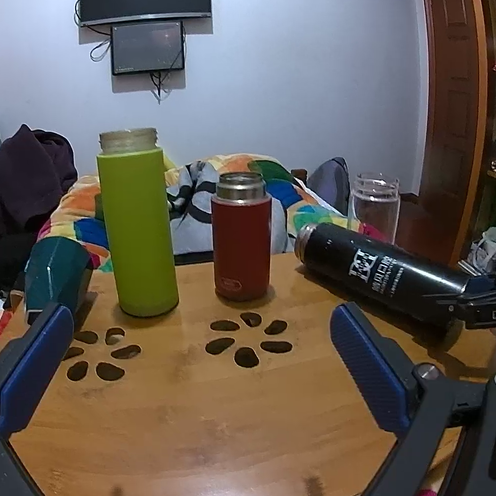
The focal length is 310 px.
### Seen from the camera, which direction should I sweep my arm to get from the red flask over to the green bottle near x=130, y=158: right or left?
left

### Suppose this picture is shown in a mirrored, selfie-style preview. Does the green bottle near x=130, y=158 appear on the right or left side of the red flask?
right

